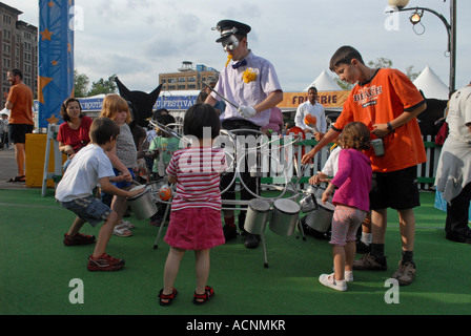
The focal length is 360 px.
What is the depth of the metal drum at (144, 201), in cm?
309.2
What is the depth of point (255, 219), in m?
2.875
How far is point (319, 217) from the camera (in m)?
2.998
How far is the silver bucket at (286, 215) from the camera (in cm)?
284.8
